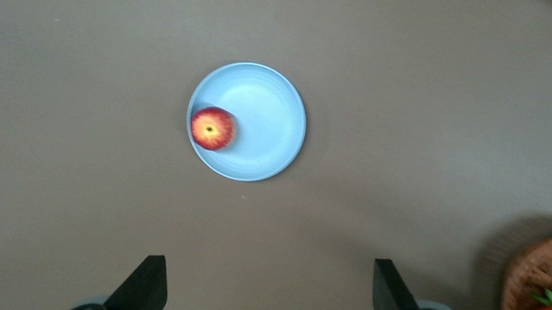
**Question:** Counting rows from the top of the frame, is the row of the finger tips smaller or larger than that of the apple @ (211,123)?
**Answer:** larger

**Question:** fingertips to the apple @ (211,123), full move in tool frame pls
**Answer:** left 11.7 centimeters, up 6.3 centimeters, forward 39.8 centimeters

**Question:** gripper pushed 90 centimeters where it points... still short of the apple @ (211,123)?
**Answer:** no

